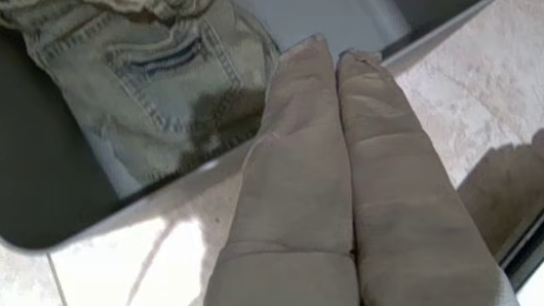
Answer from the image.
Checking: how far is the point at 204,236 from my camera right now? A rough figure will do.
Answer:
64 cm
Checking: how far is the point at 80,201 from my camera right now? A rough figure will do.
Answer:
51 cm
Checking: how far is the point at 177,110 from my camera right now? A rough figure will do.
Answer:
60 cm
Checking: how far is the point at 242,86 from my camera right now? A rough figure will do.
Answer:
61 cm
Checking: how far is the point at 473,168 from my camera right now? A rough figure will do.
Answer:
65 cm
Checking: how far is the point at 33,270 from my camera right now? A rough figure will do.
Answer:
64 cm
